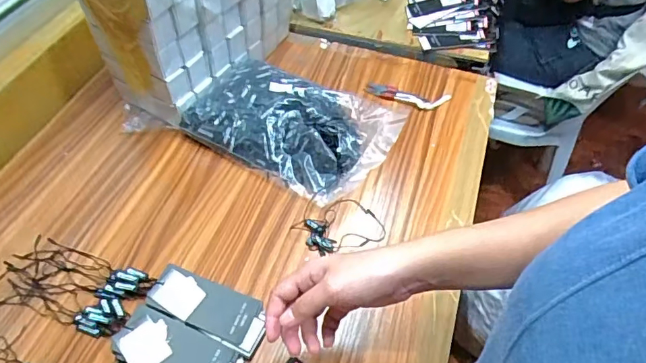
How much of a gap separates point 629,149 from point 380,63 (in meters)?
1.619

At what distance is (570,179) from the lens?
1156mm

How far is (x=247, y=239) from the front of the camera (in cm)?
58.2

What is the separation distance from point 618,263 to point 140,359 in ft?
1.359

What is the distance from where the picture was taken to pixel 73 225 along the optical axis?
22.71 inches

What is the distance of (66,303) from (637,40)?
123.2 centimetres

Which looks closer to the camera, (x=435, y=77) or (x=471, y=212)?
(x=471, y=212)

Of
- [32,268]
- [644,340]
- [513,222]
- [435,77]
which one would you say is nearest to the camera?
[644,340]

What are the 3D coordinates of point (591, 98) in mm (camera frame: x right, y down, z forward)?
(673, -209, 1180)

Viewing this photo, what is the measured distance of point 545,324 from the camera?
21.8 cm

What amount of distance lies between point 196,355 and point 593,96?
1.139 meters

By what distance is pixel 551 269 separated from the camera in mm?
235

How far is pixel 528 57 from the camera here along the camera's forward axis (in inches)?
48.25

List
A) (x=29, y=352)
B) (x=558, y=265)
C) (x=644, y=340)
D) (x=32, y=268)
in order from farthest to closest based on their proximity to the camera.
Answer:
(x=32, y=268)
(x=29, y=352)
(x=558, y=265)
(x=644, y=340)

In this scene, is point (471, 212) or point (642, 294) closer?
point (642, 294)

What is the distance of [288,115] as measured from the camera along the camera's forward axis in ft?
2.092

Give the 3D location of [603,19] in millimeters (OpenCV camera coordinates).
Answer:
(674, -390, 1130)

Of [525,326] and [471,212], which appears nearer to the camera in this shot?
[525,326]

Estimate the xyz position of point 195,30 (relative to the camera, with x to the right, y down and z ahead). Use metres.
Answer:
(-0.171, -0.202, 0.628)

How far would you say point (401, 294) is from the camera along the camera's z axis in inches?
15.45

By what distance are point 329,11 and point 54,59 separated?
438 mm

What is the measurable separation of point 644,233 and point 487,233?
187 millimetres

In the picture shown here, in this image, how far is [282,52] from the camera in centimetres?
78.0
